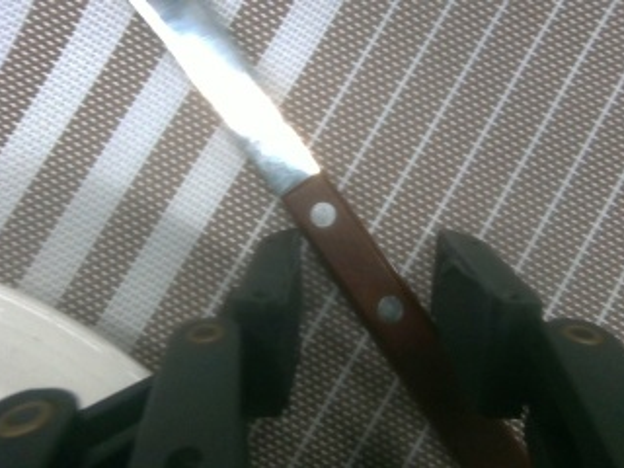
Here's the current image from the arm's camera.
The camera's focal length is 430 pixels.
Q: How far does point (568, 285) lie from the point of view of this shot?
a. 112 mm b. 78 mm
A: a
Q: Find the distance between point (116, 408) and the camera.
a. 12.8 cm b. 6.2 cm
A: b
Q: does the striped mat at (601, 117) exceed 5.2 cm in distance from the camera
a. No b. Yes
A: b
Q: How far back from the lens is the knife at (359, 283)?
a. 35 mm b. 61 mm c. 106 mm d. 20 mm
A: c
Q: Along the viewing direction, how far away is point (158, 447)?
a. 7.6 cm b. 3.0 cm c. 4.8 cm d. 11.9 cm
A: c
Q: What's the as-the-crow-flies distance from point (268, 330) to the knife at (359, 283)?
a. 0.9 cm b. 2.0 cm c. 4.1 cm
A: c
